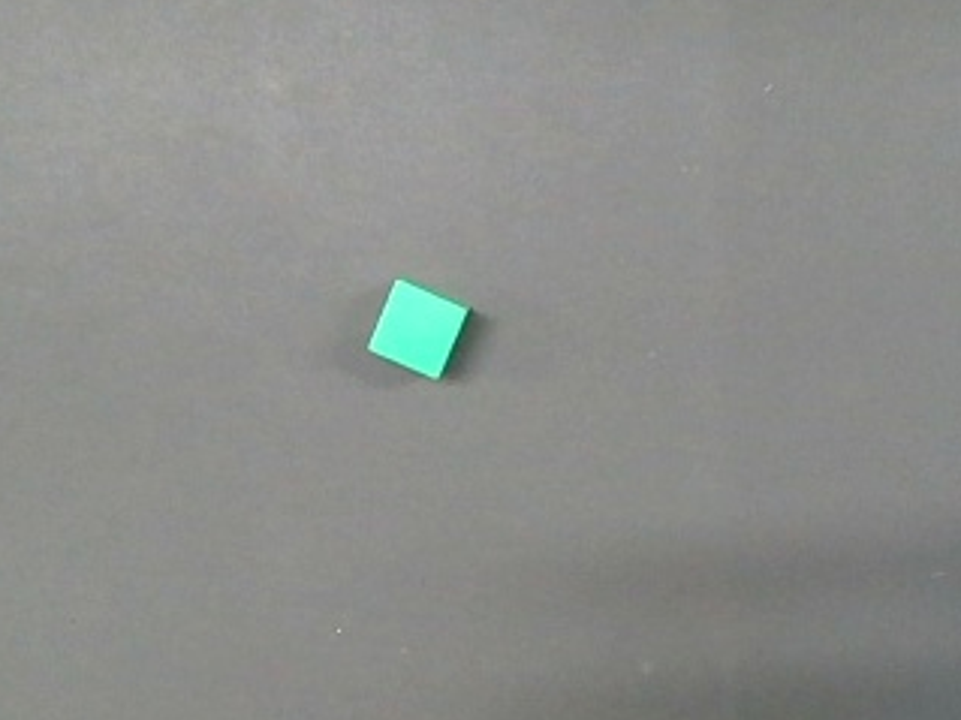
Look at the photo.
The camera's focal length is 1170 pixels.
Find the true width of the green cube. Reply in plain English.

Width-wise, the green cube comes in at 4 cm.

